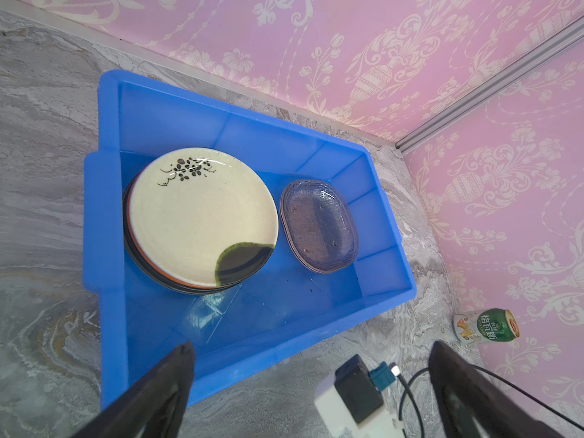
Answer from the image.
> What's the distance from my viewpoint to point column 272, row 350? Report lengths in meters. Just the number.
0.202
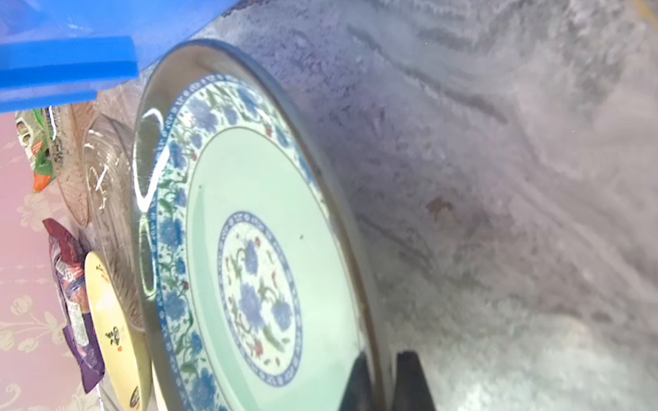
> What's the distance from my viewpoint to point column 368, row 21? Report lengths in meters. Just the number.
0.120
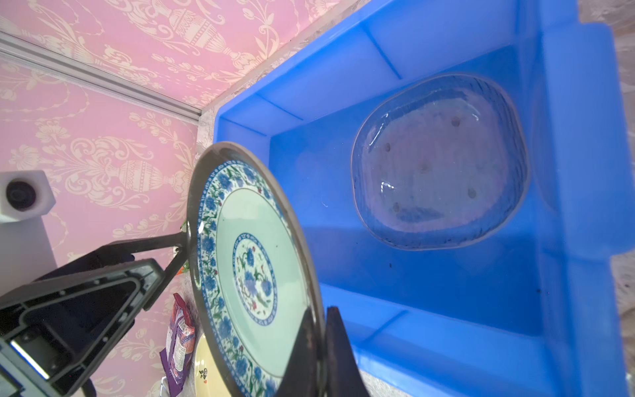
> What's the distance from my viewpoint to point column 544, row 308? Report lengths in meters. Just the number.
0.151
